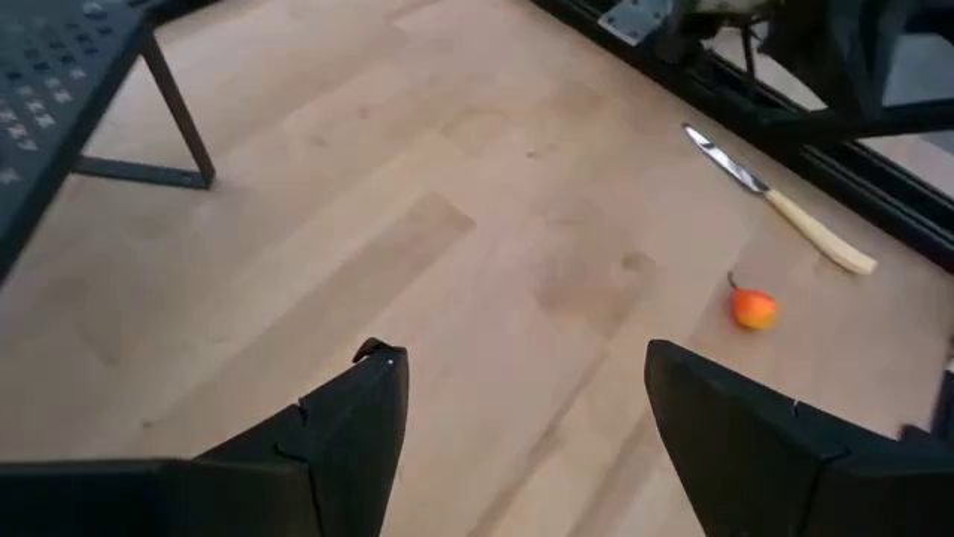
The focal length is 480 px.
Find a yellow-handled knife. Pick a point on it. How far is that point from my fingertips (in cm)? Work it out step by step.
Where the fingertips would meet: at (525, 358), depth ≈ 11.0 cm
Yellow-handled knife: at (836, 248), depth ≈ 44.0 cm
Forward = object depth − fingertip depth = 44.0 − 11.0 = 33.0 cm
Right of the fingertips ≈ 31.7 cm
Down from the fingertips ≈ -4.2 cm
Distance = √(forward² + right² + down²) = √(33.0² + 31.7² + (-4.2)²) = 46.0 cm
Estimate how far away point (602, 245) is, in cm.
40.8
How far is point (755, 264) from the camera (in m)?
0.426
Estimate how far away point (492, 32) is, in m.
0.518
